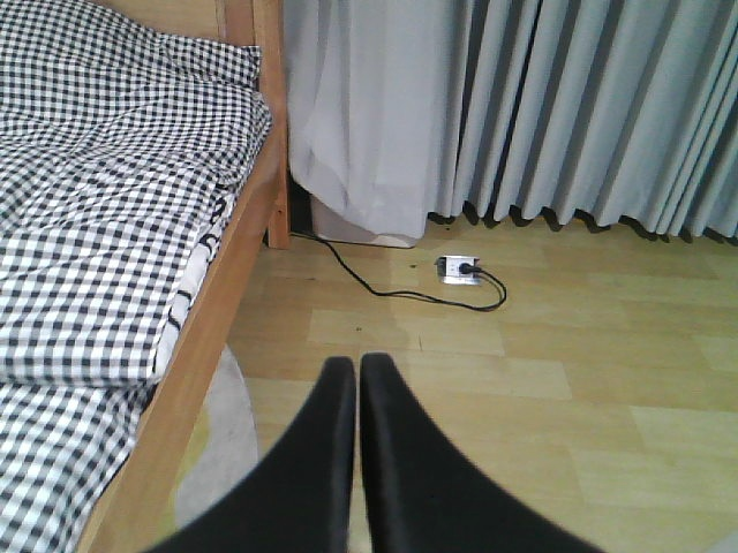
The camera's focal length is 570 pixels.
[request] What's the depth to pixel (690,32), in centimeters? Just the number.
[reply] 153
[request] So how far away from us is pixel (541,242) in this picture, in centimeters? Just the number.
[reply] 185
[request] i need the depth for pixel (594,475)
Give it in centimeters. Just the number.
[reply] 116
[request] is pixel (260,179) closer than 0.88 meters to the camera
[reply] No.
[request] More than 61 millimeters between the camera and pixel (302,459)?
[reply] Yes.
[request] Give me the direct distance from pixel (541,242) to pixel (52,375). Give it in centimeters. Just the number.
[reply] 154
